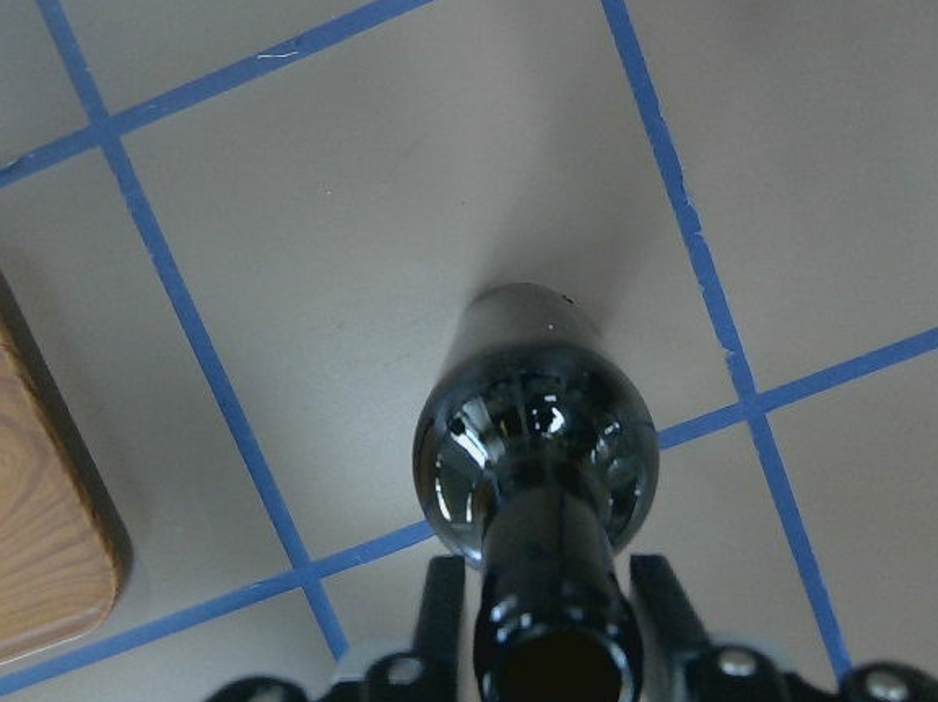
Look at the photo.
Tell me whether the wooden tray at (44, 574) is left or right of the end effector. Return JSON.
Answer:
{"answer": "left"}
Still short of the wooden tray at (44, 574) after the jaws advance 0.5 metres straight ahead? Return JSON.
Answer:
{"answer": false}
